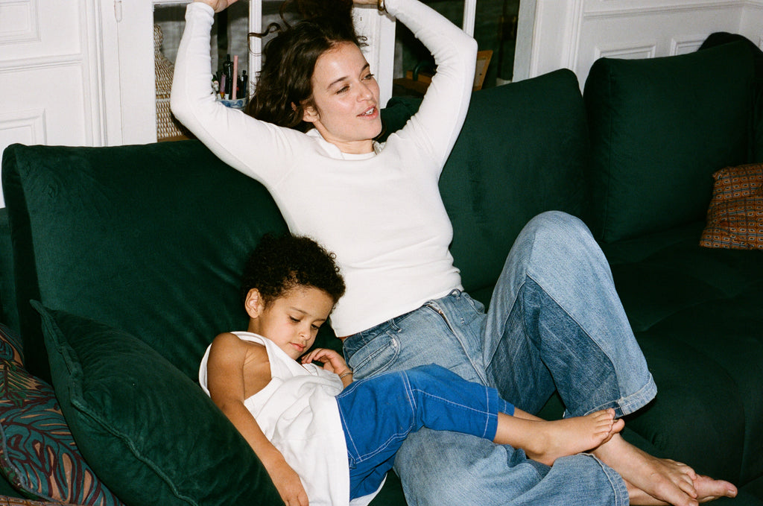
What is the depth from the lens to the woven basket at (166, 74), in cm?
190.4
